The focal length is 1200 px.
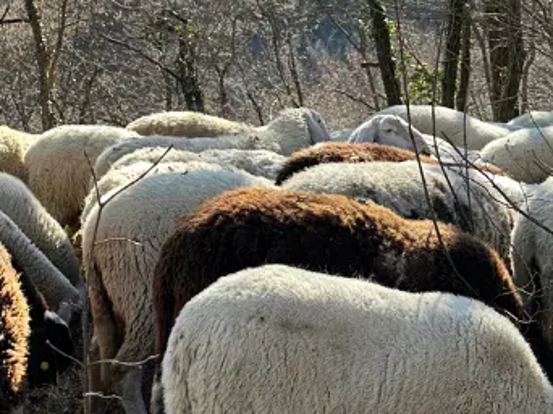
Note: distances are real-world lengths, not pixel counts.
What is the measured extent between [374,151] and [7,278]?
262 centimetres

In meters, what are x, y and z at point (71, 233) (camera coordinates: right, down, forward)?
(-1.67, 0.21, 9.75)

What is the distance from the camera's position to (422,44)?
66.7 feet

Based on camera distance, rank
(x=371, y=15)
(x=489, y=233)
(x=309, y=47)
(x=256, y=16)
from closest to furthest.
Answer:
(x=489, y=233)
(x=371, y=15)
(x=256, y=16)
(x=309, y=47)

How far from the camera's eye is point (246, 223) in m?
5.12

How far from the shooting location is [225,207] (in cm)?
521

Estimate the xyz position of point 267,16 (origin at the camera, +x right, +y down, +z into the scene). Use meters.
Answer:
(-0.14, -2.78, 17.97)

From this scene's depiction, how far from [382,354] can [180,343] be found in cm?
72

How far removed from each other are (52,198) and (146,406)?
410cm

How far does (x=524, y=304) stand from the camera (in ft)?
18.9

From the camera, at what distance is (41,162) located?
32.1 feet

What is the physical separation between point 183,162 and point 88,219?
91 cm

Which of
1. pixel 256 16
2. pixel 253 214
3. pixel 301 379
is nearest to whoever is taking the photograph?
pixel 301 379

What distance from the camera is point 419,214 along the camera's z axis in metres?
6.15

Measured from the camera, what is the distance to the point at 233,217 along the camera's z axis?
5.14 m

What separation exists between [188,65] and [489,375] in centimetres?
1165

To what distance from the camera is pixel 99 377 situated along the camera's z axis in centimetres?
626

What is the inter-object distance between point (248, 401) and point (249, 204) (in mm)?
1259

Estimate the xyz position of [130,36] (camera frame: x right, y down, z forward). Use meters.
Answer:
(-2.18, -2.53, 17.97)

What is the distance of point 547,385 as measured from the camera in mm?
4716

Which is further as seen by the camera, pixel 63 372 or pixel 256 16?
pixel 256 16

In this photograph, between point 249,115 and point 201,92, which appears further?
point 249,115

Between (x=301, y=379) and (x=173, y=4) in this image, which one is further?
(x=173, y=4)
